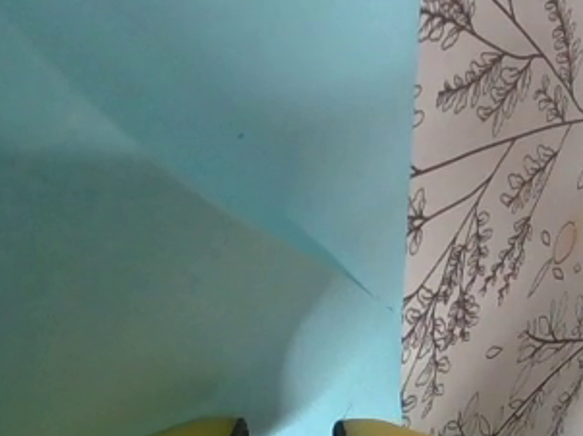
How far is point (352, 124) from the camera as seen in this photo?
0.094 meters

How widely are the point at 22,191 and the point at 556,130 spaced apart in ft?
0.337

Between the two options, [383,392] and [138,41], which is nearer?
[138,41]

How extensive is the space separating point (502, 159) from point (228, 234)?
0.061 meters

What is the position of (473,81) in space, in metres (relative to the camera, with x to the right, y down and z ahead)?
(0.027, -0.020, 0.112)

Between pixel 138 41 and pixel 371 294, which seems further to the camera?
pixel 371 294

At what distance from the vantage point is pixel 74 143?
0.066 metres

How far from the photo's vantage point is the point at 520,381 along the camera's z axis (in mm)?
158

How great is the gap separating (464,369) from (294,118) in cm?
7.1

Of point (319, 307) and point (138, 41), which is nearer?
point (138, 41)

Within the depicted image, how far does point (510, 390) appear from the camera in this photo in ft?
0.508

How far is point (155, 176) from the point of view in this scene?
7.4 centimetres

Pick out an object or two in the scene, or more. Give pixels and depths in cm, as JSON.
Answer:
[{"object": "paper", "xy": [39, 157], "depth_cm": 6.4}]

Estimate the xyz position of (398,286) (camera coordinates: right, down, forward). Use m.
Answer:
(0.016, 0.010, 0.112)

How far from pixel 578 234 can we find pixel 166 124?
0.365 ft

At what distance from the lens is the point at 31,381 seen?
0.233 feet

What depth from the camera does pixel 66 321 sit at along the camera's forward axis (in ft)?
0.235

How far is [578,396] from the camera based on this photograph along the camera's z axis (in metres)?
0.186
